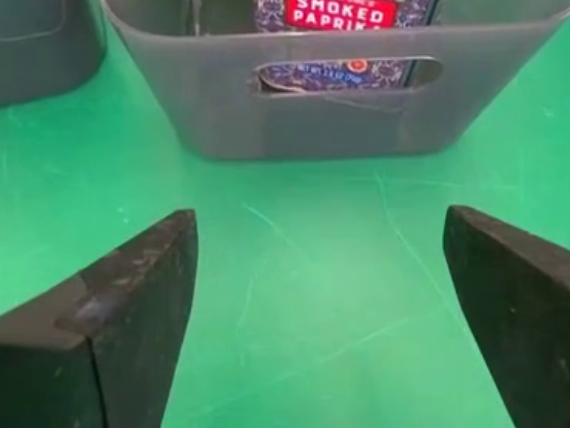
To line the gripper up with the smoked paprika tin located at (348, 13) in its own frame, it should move 17 millimetres to the right and 39 millimetres up.
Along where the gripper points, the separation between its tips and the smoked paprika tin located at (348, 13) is 87 millimetres.
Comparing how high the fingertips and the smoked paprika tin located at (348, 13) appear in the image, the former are lower.
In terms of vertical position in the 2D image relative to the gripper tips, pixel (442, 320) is further down.
